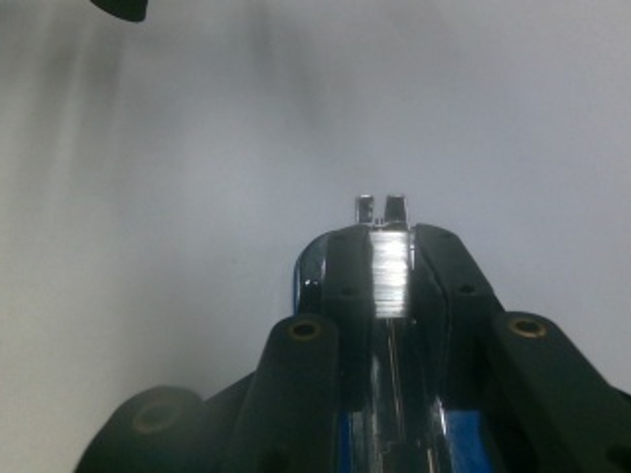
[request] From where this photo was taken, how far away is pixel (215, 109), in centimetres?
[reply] 20.7 cm from the camera.
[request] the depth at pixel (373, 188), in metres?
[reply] 0.175 m, roughly.
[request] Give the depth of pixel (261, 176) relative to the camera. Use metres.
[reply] About 0.183 m from the camera.
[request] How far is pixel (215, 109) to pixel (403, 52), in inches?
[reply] ~4.0 in
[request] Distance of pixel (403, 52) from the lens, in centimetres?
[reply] Looks like 22.1 cm.
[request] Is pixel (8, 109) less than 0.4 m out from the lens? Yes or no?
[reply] Yes.
